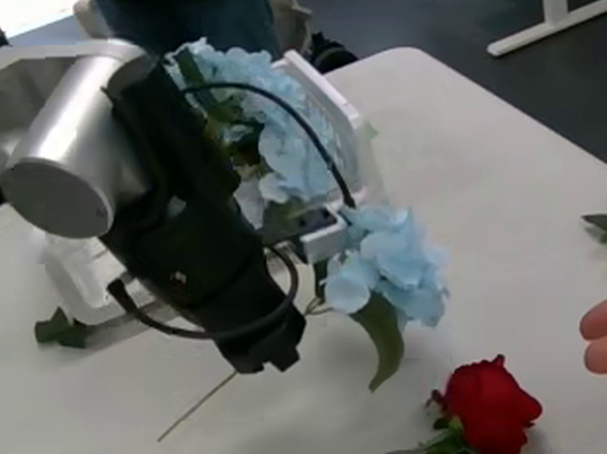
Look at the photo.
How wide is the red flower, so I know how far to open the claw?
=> Roughly 5.4 centimeters.
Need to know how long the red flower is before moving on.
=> Around 7.9 centimeters long.
